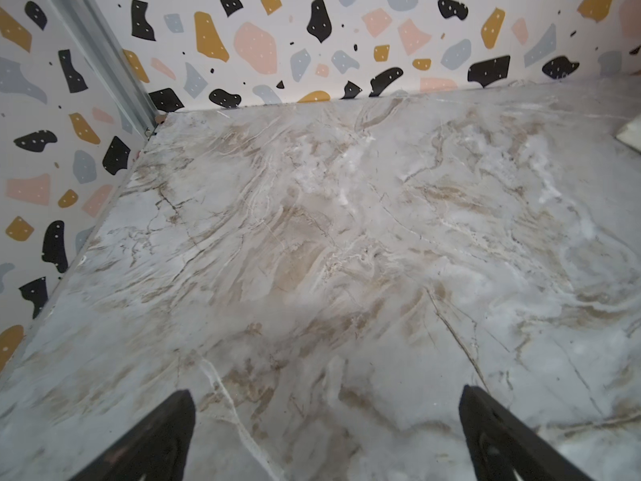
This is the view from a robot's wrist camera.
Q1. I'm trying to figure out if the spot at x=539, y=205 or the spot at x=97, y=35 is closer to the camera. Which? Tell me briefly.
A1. It's the spot at x=539, y=205.

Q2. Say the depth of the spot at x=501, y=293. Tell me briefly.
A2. 20 centimetres.

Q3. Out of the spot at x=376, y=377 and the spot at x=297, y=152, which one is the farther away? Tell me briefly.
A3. The spot at x=297, y=152 is further.

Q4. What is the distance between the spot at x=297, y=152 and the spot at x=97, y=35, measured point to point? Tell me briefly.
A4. The distance is about 27 centimetres.

